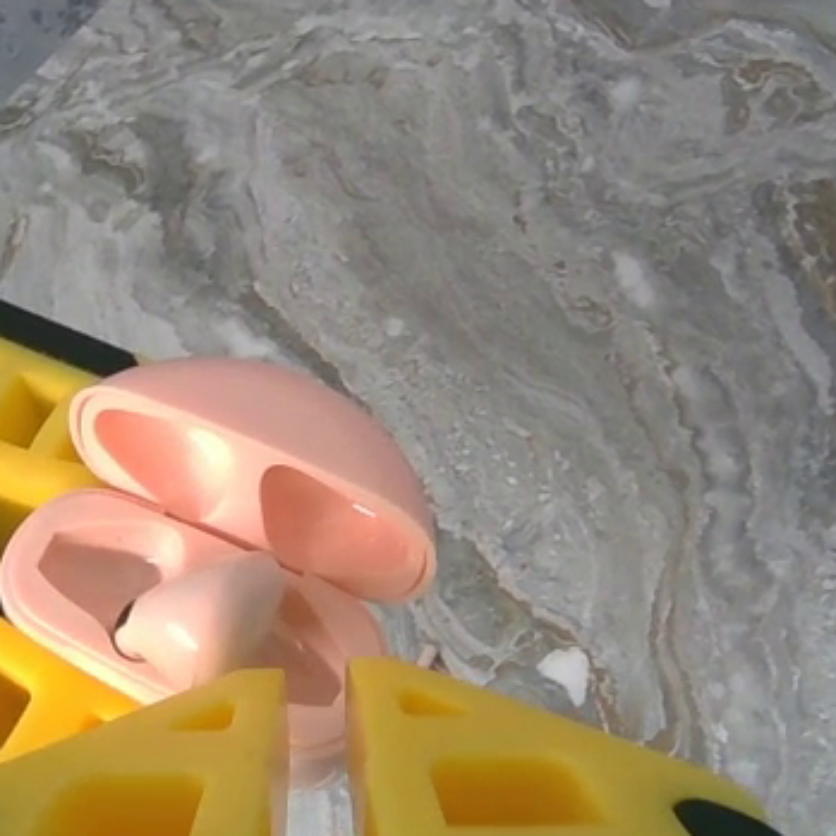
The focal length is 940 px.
Input: How long is the lid at pixel column 250, row 451 please?
(a) 4 cm
(b) 3 cm
(c) 6 cm
(d) 2 cm
Output: a
Input: Can you estimate how wide the lid at pixel column 250, row 451 actually is? Roughly is fine.
Output: 2 cm
Input: What's the z-distance of the lid at pixel column 250, row 451 from the camera?
(a) 5 cm
(b) 11 cm
(c) 23 cm
Output: b
